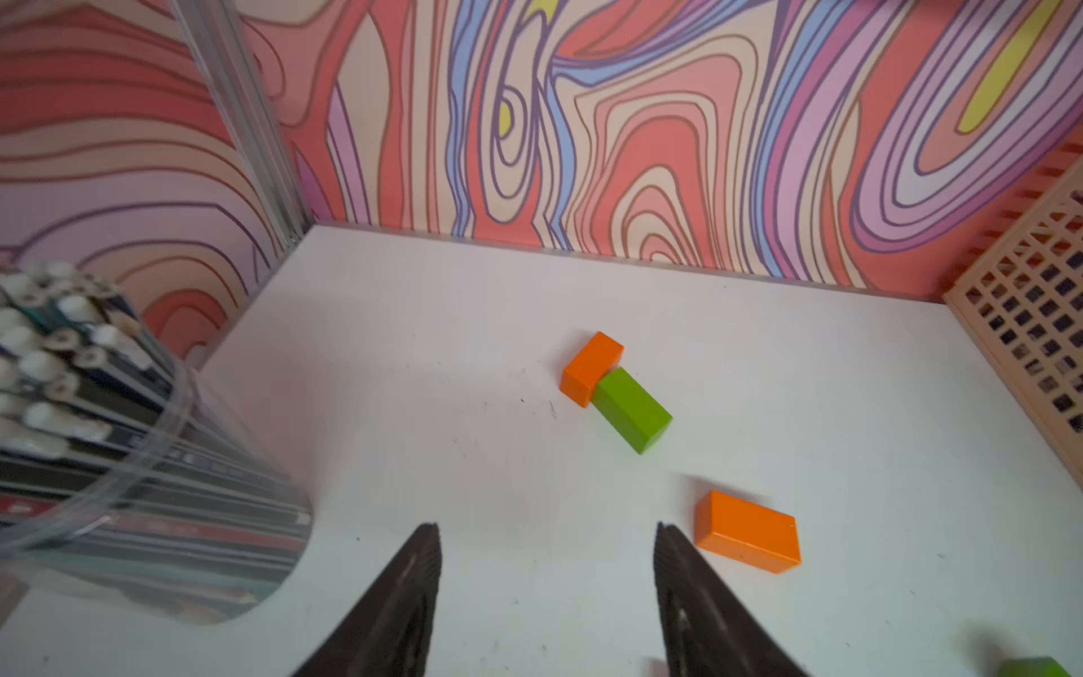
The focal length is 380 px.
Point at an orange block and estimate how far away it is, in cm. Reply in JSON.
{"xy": [747, 531], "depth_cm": 25.5}
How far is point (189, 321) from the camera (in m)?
0.355
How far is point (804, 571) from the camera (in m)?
0.271
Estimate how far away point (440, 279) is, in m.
0.431
